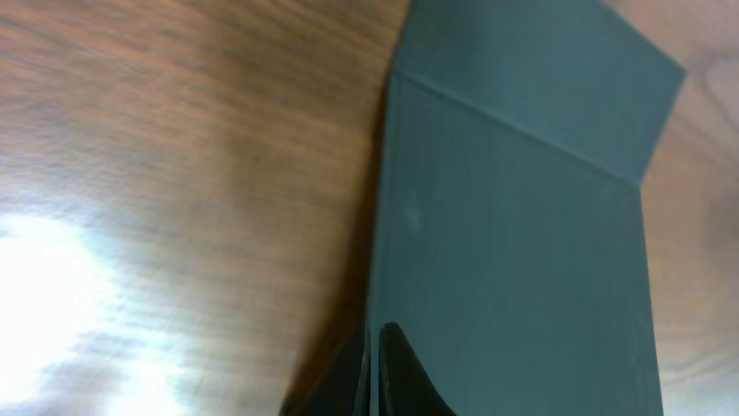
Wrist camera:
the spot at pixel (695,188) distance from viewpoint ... 11.2 in
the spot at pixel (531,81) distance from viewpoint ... 7.3 in
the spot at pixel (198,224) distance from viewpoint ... 5.4 in
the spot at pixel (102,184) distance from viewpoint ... 4.8 in
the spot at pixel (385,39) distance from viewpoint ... 5.9 in
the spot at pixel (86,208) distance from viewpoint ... 4.8 in
